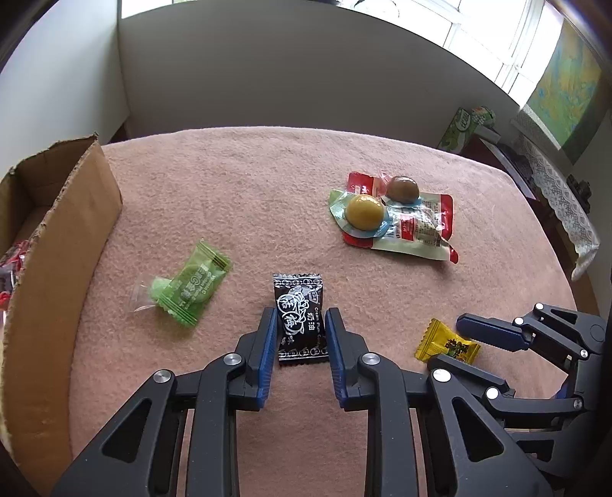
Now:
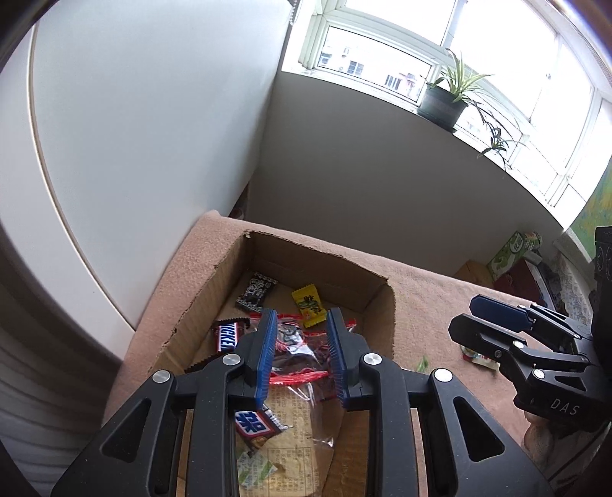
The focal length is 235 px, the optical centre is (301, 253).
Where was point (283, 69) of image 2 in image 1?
[124, 16]
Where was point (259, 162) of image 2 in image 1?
[129, 110]
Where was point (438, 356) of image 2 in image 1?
[264, 245]
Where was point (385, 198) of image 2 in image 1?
[272, 95]
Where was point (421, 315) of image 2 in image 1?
[233, 181]
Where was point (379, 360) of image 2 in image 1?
on the gripper
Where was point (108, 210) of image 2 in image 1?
out of view
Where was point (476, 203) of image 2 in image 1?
[394, 77]
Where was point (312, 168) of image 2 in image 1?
[178, 92]
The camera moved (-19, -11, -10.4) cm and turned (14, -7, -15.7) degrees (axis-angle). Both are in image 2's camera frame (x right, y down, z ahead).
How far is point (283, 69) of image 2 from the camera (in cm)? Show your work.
Match in image 1: (124, 16)
Lens distortion: too large to triangulate
Estimated depth: about 49.8 cm
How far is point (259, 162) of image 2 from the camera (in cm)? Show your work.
Match in image 1: (129, 110)
Lens distortion: too large to triangulate
Estimated depth: about 70.4 cm
